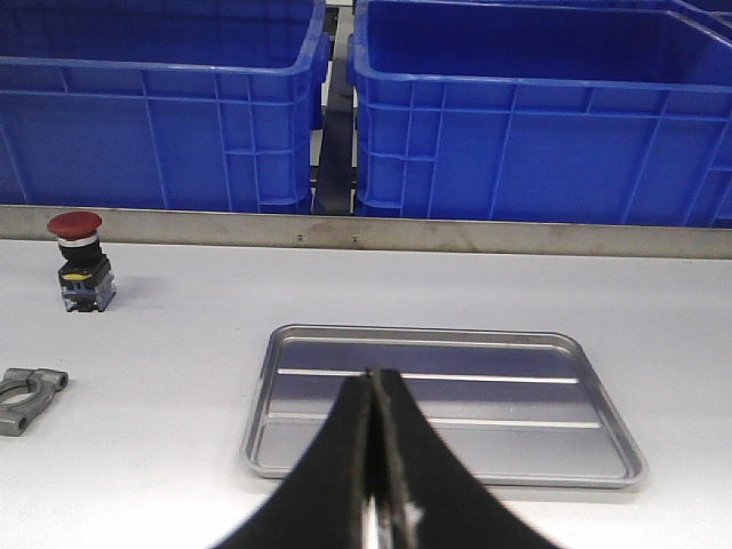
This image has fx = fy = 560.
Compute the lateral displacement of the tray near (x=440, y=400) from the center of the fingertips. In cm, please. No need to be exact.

5 centimetres to the right

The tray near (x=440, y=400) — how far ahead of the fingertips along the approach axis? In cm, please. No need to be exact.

23 centimetres

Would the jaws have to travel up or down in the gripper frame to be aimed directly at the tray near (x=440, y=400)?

down

